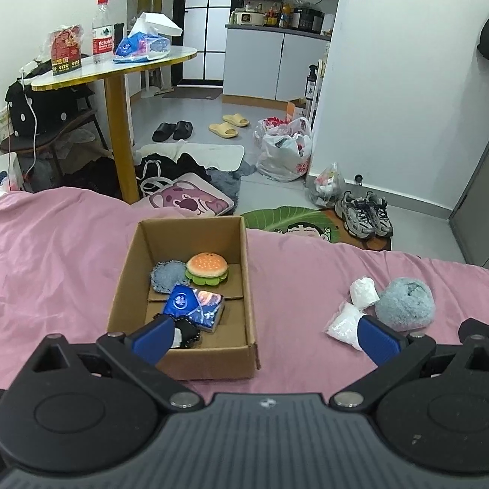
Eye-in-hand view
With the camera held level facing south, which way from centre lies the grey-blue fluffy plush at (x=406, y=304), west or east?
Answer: west
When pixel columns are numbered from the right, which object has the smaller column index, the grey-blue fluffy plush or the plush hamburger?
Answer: the grey-blue fluffy plush
